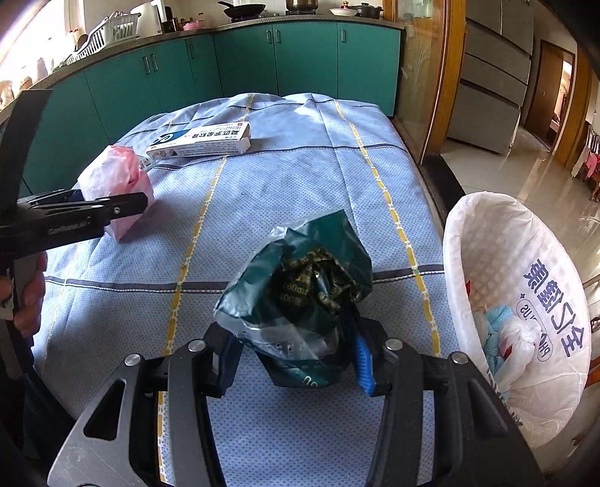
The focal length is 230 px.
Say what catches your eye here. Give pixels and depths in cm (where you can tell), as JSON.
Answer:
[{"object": "bin", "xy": [525, 300]}, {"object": "green wrapper", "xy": [300, 285], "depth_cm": 8.0}]

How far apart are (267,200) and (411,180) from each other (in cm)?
14.2

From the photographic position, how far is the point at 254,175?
214 millimetres

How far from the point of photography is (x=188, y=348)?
0.07m

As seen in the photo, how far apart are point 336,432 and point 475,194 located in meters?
0.24

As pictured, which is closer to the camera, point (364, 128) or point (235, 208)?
point (235, 208)

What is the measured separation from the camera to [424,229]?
16.3 cm

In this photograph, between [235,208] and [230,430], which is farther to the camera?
[235,208]

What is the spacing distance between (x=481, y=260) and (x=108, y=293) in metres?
0.43

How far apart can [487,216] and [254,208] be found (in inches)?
10.32

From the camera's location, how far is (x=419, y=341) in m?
0.11

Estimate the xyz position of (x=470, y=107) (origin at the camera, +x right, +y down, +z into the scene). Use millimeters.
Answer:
(1230, -964, 1068)

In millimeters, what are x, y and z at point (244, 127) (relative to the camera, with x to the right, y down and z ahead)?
(-62, -135, 242)

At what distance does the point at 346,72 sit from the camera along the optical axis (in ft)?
4.06

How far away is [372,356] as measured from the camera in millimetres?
69

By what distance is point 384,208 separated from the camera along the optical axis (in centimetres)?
17.9

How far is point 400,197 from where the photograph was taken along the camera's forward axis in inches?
7.35

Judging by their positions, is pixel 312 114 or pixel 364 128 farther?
pixel 312 114
